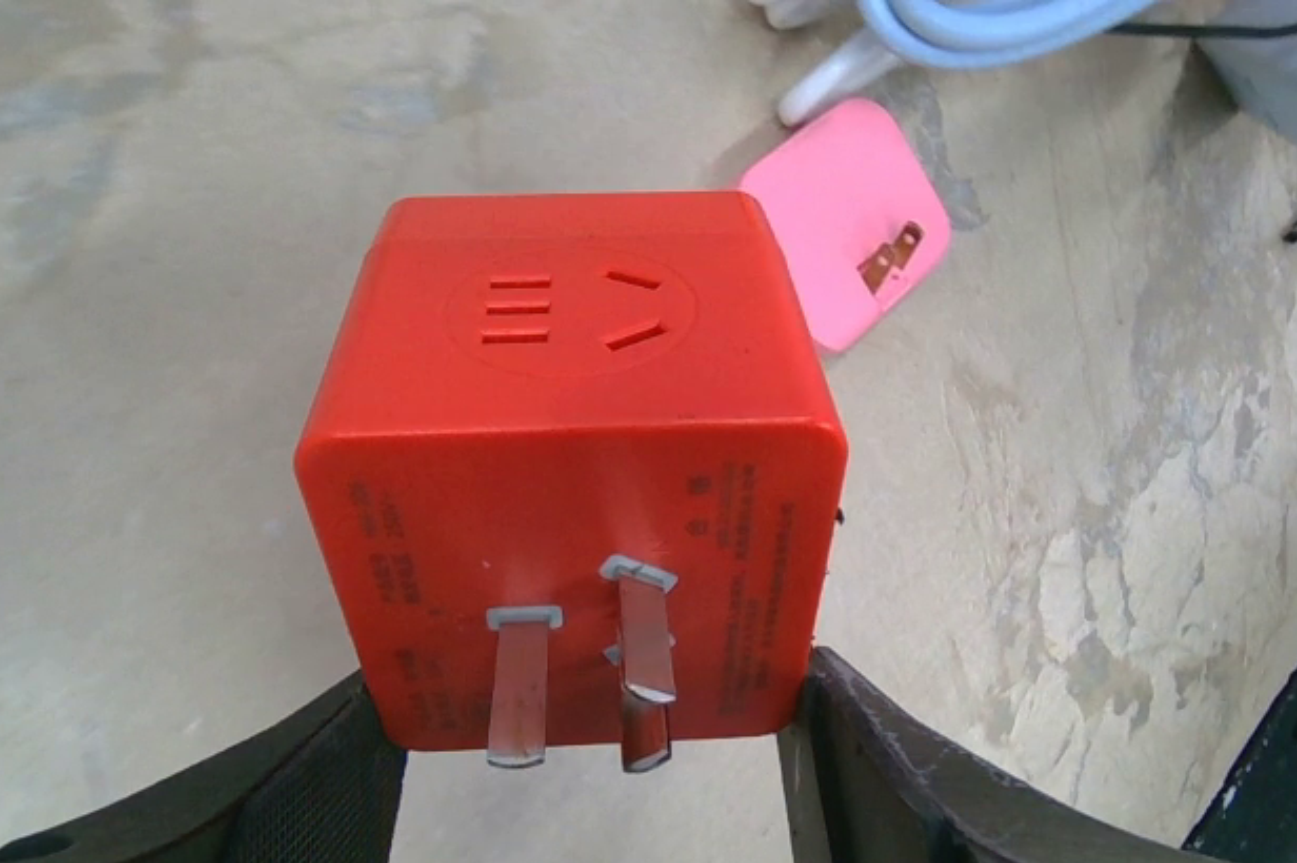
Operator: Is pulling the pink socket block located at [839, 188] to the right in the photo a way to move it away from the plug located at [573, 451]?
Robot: yes
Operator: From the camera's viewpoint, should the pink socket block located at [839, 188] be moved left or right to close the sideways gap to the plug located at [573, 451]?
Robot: left
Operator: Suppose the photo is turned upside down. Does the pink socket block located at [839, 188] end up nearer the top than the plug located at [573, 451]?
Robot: no
